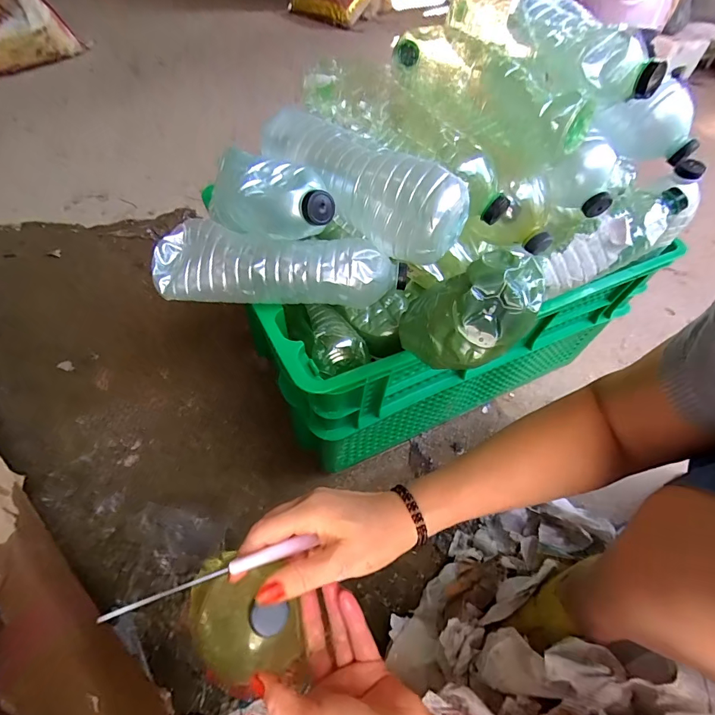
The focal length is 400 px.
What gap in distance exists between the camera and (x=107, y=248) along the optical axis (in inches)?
39.15

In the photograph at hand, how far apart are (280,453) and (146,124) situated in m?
1.353

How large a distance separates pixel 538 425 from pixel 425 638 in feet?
1.167

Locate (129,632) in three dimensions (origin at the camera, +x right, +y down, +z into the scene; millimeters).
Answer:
(-303, 365, 525)

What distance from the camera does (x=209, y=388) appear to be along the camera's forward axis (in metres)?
0.757

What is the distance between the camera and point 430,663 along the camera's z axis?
49.5 centimetres

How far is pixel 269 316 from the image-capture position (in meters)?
0.467

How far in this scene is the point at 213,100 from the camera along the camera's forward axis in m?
1.436

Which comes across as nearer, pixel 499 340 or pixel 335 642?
pixel 499 340

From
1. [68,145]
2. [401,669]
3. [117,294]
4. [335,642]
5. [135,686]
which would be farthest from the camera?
[68,145]

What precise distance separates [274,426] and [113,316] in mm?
476

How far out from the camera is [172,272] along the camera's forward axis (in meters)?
0.455

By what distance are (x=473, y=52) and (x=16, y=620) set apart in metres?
0.803

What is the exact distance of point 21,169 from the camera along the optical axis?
1180mm

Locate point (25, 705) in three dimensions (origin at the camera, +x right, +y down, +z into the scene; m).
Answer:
(-0.305, 0.319, 0.363)

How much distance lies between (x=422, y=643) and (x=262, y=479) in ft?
1.073

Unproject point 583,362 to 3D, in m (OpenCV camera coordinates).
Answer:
(0.492, 0.011, 0.860)

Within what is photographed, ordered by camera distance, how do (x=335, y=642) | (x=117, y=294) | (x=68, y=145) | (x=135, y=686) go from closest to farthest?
1. (x=335, y=642)
2. (x=135, y=686)
3. (x=117, y=294)
4. (x=68, y=145)

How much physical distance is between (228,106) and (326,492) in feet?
4.950

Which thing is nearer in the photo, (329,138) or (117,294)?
(329,138)

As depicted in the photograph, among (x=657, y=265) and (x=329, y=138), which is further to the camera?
(x=657, y=265)

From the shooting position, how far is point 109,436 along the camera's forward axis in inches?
27.17

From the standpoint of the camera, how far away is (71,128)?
1.346 meters
